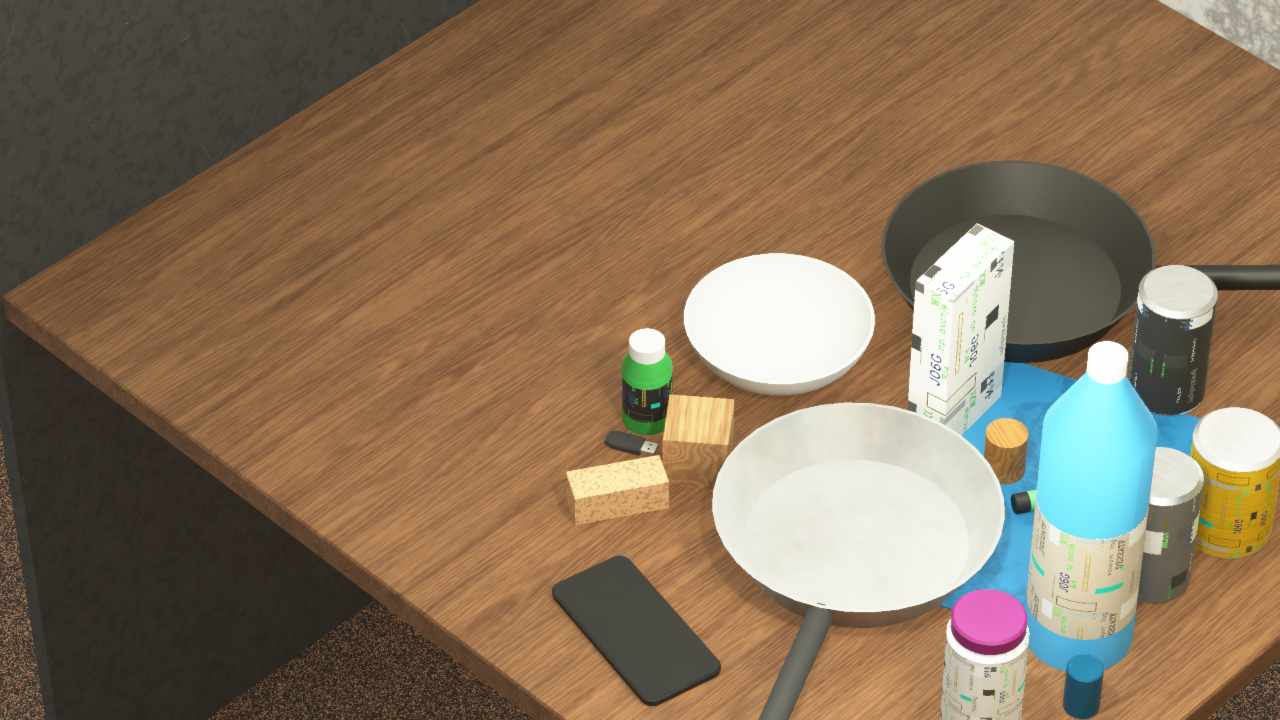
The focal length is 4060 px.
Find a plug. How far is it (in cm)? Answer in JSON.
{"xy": [630, 443], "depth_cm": 343.6}
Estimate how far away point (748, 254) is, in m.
3.620
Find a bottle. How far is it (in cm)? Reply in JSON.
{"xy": [646, 383], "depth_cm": 341.3}
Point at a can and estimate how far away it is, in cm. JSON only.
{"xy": [1173, 339], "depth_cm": 340.3}
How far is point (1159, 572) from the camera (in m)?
3.282
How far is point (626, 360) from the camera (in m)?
3.419
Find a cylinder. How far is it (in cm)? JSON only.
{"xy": [1083, 686], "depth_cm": 319.6}
